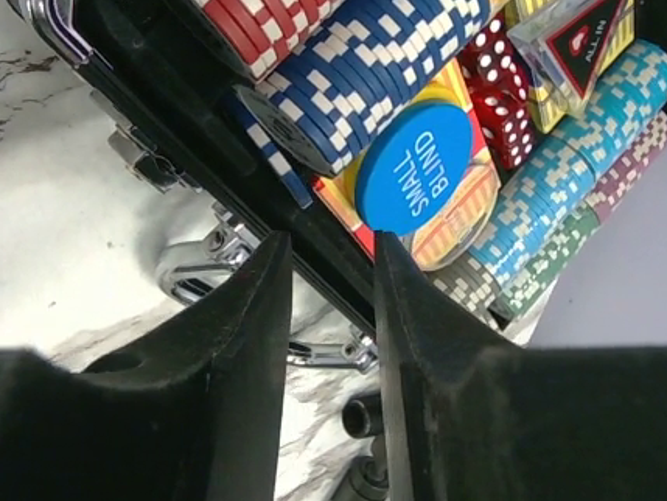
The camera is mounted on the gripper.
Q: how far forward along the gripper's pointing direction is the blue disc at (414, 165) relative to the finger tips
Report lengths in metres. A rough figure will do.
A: Approximately 0.05 metres.
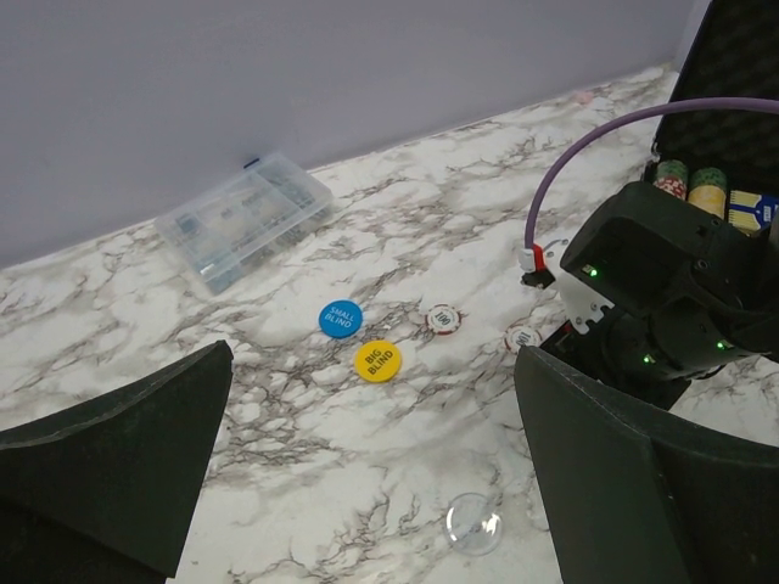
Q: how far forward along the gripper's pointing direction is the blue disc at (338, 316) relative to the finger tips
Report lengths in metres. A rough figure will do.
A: Approximately 0.25 metres.
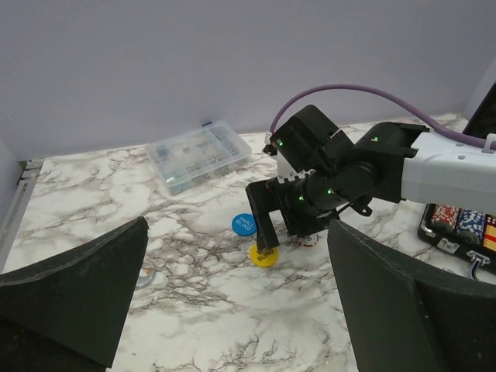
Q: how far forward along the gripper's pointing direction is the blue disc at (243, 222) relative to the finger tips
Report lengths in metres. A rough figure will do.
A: Approximately 0.24 metres.
